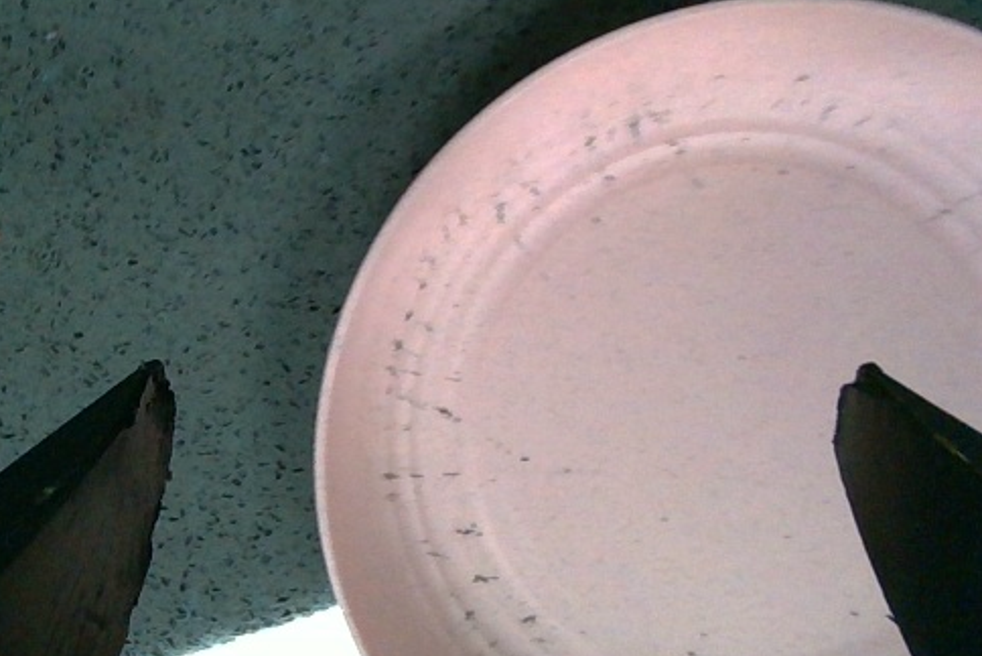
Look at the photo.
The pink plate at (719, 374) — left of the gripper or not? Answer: No.
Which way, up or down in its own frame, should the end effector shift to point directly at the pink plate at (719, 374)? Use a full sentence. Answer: In the gripper's own frame, pointing straight at the pink plate at (719, 374) requires the gripper to move down.
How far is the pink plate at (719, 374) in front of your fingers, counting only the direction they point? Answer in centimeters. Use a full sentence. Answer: In the gripper's forward direction, the gap from the tips to the pink plate at (719, 374) measures 9.1 centimetres.
